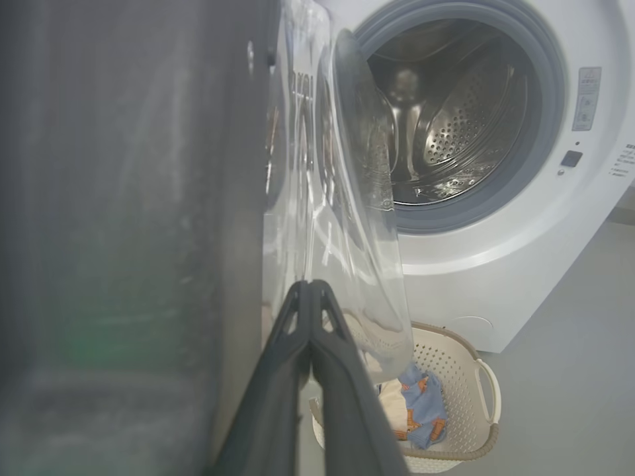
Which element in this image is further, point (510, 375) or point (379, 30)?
point (510, 375)

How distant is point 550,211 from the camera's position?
481 millimetres

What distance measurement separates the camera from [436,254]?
563mm

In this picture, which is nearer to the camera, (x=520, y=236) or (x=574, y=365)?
(x=520, y=236)

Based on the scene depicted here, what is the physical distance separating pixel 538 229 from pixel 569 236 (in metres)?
0.048

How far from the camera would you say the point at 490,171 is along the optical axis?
0.488 m

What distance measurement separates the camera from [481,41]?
0.380 metres

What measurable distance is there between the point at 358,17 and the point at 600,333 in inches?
36.08

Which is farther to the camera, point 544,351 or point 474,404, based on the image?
point 544,351

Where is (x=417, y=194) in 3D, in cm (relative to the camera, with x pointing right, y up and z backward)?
(16.2, 7.0, -53.4)

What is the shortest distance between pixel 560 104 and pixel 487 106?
0.083 meters

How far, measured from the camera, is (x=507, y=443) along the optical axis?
57.2 cm

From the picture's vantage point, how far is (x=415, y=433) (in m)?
0.511

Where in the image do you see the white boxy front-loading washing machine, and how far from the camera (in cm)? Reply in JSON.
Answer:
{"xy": [491, 278], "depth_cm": 56.2}

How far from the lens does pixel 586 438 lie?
23.06 inches

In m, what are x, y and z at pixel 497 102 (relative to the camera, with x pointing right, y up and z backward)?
(0.237, 0.178, -0.423)

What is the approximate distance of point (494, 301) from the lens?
596 mm

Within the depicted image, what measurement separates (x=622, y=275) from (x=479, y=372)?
806mm
